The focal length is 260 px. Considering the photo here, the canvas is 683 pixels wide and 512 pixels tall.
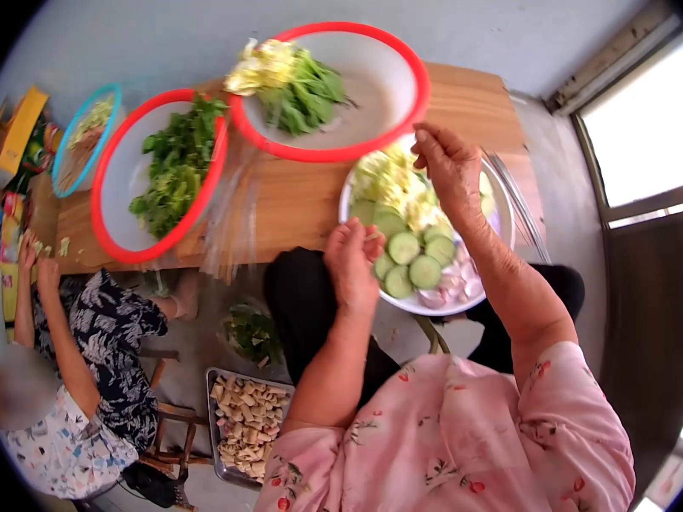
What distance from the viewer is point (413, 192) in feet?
1.566

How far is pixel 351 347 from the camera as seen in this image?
322 millimetres

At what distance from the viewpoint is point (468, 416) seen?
0.691ft

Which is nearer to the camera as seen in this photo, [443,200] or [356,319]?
[443,200]

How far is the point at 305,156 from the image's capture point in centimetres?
38.7

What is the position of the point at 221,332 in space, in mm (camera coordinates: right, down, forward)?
(-390, 245, 762)

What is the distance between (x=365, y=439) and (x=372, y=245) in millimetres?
266

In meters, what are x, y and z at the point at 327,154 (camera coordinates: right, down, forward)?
(-0.024, -0.159, 0.390)

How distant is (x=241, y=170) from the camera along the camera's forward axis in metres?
0.507

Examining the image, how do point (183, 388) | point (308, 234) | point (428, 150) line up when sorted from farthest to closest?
point (183, 388), point (308, 234), point (428, 150)

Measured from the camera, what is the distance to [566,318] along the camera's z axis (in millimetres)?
227

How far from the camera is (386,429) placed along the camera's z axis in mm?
252

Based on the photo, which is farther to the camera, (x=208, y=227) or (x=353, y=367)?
(x=208, y=227)

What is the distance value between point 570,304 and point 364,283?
1.403 feet

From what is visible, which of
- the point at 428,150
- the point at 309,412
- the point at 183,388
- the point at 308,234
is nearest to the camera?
the point at 428,150

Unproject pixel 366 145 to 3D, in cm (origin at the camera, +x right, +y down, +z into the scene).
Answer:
(3.9, -17.5, 38.9)

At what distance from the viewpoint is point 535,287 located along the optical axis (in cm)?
24.5

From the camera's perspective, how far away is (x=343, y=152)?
0.392 m

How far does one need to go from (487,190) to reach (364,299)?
0.364 metres

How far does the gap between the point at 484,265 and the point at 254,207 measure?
0.426 meters

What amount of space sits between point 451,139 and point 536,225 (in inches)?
16.25

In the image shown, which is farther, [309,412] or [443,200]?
[309,412]

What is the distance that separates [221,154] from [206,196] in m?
0.078
